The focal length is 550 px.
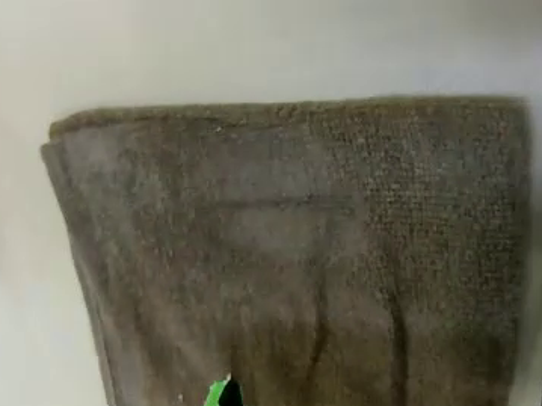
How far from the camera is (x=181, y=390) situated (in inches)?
7.54

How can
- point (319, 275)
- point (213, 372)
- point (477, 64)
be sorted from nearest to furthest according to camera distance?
point (477, 64) < point (319, 275) < point (213, 372)

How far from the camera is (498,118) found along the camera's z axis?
0.419ft

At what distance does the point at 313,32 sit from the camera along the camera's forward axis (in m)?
0.151

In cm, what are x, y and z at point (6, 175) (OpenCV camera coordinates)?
(-11.4, -1.3, 22.0)

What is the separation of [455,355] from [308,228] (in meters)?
0.056

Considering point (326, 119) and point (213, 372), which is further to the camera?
point (213, 372)

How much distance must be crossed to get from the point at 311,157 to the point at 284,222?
22 mm

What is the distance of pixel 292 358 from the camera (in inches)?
6.68

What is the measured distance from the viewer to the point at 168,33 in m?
0.170

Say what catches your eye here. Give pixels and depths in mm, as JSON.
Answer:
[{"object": "cloth", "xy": [307, 304], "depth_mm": 163}]

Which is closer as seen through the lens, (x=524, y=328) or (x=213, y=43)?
(x=524, y=328)

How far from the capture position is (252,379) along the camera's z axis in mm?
177

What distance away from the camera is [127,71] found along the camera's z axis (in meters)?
0.181

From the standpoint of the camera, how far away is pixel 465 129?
0.131 meters

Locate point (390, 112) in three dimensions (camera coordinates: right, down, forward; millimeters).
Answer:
(31, -24, 139)

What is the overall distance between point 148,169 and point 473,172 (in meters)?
0.098

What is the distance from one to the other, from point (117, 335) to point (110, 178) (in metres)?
0.062
